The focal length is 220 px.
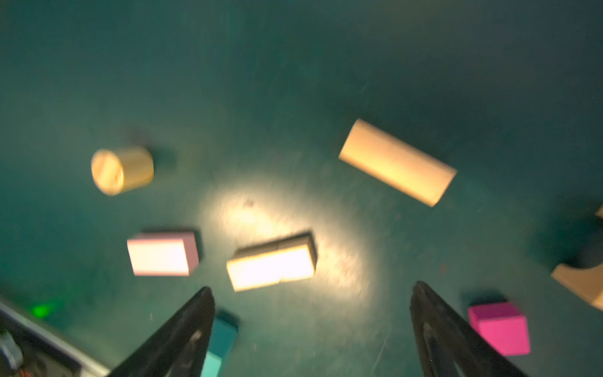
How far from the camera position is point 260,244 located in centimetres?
20.4

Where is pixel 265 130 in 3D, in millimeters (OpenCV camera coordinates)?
(-29, -45, 177)

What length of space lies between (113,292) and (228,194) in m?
0.183

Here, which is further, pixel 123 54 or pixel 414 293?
pixel 123 54

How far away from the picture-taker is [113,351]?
0.278 m

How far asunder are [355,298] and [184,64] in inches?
9.28

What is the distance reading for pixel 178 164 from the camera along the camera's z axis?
0.659 ft

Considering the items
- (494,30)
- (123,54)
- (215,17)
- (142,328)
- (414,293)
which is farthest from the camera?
(142,328)

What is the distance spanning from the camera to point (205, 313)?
0.308ft

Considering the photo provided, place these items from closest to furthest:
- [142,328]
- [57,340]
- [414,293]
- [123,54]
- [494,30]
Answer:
1. [414,293]
2. [494,30]
3. [123,54]
4. [142,328]
5. [57,340]

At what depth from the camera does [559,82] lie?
13.1 centimetres

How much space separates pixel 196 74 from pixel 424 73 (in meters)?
0.174

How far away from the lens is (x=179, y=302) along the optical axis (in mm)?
239

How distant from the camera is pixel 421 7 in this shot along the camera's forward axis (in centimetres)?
13.5

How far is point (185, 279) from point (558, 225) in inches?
12.36

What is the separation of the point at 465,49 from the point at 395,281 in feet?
0.552

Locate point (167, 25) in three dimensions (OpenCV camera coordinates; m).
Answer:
(-0.109, -0.123, 0.172)

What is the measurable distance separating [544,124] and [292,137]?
17.2 cm

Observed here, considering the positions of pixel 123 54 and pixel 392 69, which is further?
pixel 123 54

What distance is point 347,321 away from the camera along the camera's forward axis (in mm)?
204

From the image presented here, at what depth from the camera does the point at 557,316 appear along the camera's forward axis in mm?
166

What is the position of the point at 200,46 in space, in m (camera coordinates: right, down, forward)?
(-0.080, -0.107, 0.171)

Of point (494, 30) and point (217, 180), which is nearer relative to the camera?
point (494, 30)
